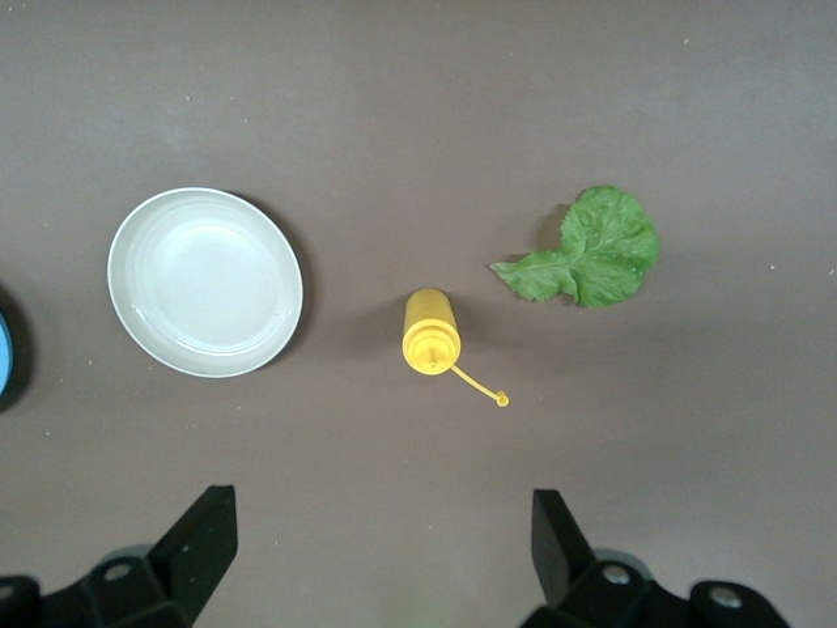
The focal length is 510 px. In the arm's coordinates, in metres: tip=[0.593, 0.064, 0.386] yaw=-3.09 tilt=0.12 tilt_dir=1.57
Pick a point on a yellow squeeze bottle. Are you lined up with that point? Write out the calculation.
Yellow squeeze bottle: pixel (432, 346)
Spot straight below the gripper: (409, 287)
Error right in the picture ≈ 0.019 m
Error up in the picture ≈ -0.019 m
Picture right, in the arm's axes = (cos(yaw), sin(yaw)) = (cos(-3.09), sin(-3.09)) = (-0.999, -0.052)
Picture up, in the arm's axes = (-sin(yaw), cos(yaw)) = (0.052, -0.999)
Move = error right × picture right + error up × picture up = 0.019 × (-0.999, -0.052) + (-0.019) × (0.052, -0.999) = (-0.020, 0.018) m
Goal = tip + move = (0.593, 0.064) + (-0.020, 0.018) = (0.573, 0.082) m
Distance to move = √((-0.020)² + 0.018²) = 0.027 m
Lined up (within 0.02 m)? 0.027 ≥ 0.02, so no
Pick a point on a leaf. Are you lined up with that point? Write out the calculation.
Leaf: pixel (603, 258)
Spot straight below the gripper: (409, 287)
Error right in the picture ≈ 0.200 m
Error up in the picture ≈ 0.031 m
Picture right, in the arm's axes = (cos(yaw), sin(yaw)) = (cos(-3.09), sin(-3.09)) = (-0.999, -0.052)
Picture up, in the arm's axes = (-sin(yaw), cos(yaw)) = (0.052, -0.999)
Move = error right × picture right + error up × picture up = 0.200 × (-0.999, -0.052) + 0.031 × (0.052, -0.999) = (-0.198, -0.041) m
Goal = tip + move = (0.593, 0.064) + (-0.198, -0.041) = (0.395, 0.023) m
Distance to move = √((-0.198)² + (-0.041)²) = 0.202 m
Lined up (within 0.02 m)? 0.202 ≥ 0.02, so no
